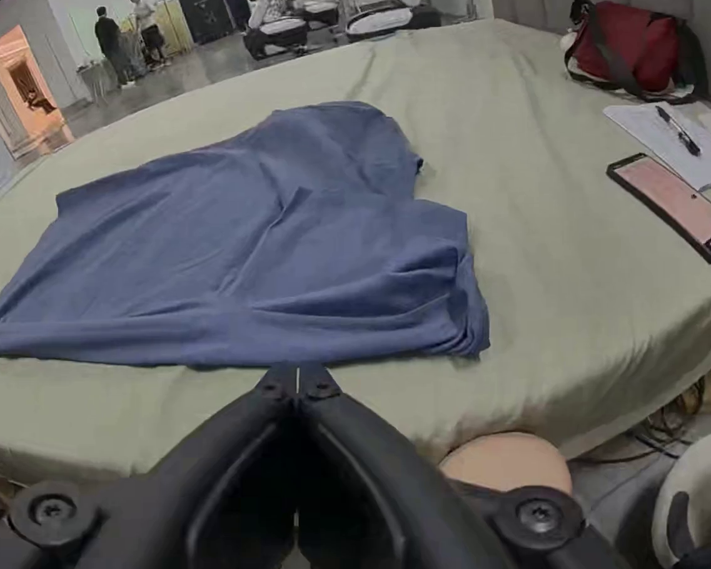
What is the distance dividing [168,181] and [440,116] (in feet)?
1.42

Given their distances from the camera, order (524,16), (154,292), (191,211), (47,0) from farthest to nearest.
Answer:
(47,0) → (524,16) → (191,211) → (154,292)

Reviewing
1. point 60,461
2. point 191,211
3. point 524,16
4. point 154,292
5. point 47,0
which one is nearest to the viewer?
point 60,461

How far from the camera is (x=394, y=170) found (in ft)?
1.19

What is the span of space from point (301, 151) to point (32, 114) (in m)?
8.36

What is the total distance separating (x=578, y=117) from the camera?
40.4 centimetres

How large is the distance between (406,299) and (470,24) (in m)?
1.09

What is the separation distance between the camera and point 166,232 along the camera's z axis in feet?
1.22

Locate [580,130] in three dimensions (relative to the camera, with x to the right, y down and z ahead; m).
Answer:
(0.307, -0.184, 0.384)

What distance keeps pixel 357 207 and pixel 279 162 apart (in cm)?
16.5

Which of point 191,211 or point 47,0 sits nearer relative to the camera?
point 191,211

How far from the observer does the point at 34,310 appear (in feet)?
1.05

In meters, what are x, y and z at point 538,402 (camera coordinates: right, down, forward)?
(0.116, 0.077, 0.203)

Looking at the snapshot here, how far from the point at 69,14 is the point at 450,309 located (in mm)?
8234

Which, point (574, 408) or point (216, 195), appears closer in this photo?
point (574, 408)

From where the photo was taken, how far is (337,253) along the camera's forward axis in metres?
0.30

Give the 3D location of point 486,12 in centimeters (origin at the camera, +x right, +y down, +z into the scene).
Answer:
(127.1, -228.5, 236.6)

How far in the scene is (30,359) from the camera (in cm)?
26.6

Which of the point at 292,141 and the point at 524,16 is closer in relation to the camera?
the point at 292,141

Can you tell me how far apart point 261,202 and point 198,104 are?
26.08 inches

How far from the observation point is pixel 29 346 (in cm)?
26.3

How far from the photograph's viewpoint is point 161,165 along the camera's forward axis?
51.2cm

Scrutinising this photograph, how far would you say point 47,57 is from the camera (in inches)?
154.67
